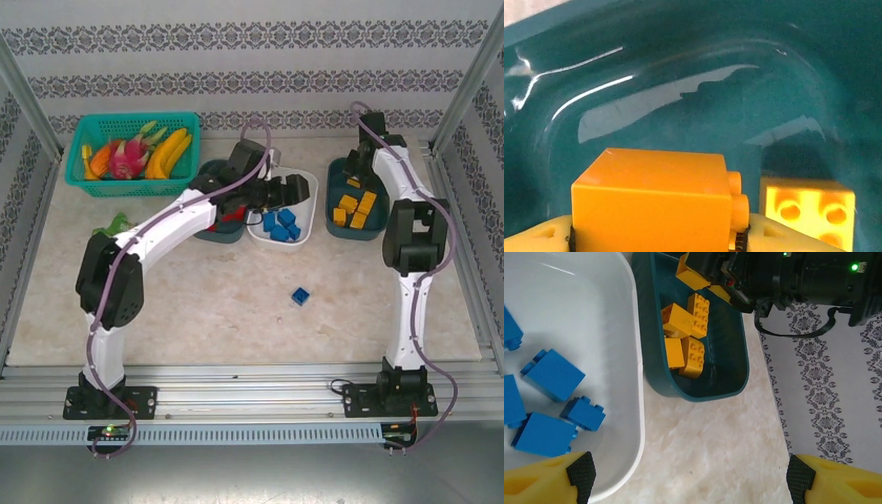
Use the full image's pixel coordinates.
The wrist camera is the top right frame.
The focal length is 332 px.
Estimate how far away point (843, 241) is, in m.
0.122
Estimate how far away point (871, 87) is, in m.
0.108
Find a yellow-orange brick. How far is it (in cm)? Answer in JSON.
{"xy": [652, 217], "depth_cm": 7.3}
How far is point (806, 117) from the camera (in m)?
0.141
